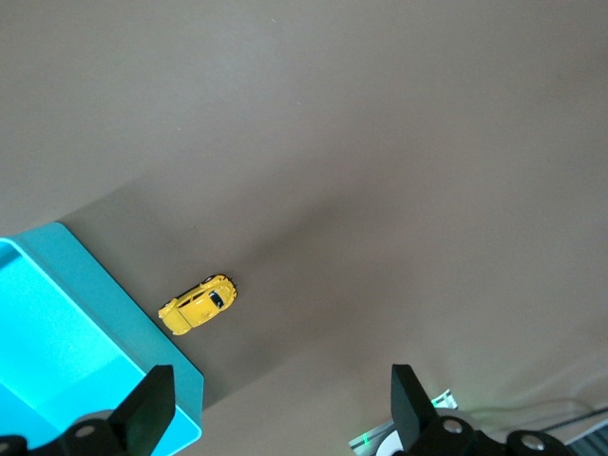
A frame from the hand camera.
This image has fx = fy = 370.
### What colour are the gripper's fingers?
Black

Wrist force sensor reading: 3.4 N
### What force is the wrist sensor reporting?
3.4 N

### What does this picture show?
A small yellow toy car sits on a plain grey-brown surface beside a bright blue open container, with black gripper fingers at the bottom edge.

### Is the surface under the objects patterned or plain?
It is plain and smooth-looking, with soft shadows across it.

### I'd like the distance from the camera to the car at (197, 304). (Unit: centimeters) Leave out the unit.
47.0

